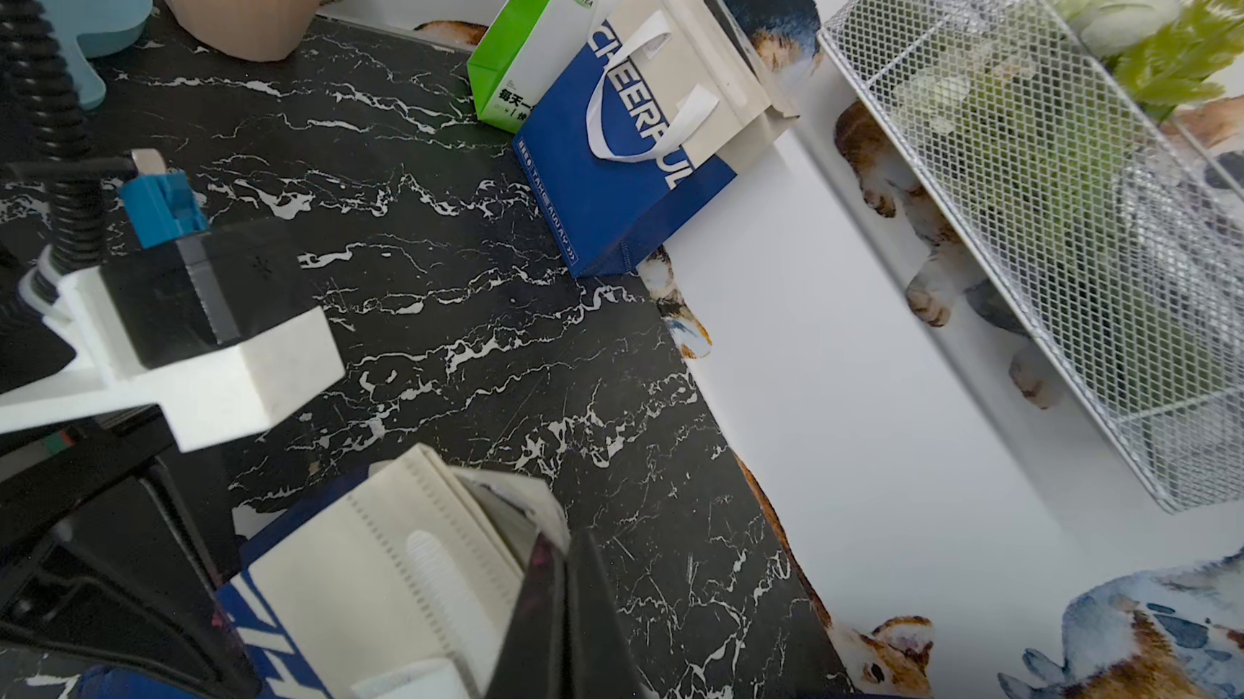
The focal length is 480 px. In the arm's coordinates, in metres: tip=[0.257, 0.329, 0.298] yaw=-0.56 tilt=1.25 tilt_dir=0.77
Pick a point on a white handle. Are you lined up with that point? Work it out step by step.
White handle: at (693, 109)
Spot straight below the gripper: (283, 659)
Error right in the picture ≈ 0.171 m
Error up in the picture ≈ 0.379 m
Picture right, in the arm's axes = (cos(yaw), sin(yaw)) = (cos(-0.56), sin(-0.56)) = (0.847, -0.531)
Picture up, in the arm's axes = (-sin(yaw), cos(yaw)) = (0.531, 0.847)
Move = error right · picture right + error up · picture up = 0.171 · (0.847, -0.531) + 0.379 · (0.531, 0.847) = (0.346, 0.230) m
Goal = tip + move = (0.257, 0.329) + (0.346, 0.230) = (0.603, 0.559) m
Distance to move = √(0.346² + 0.230²) = 0.415 m
Lined up (within 0.02 m)? 0.415 ≥ 0.02, so no
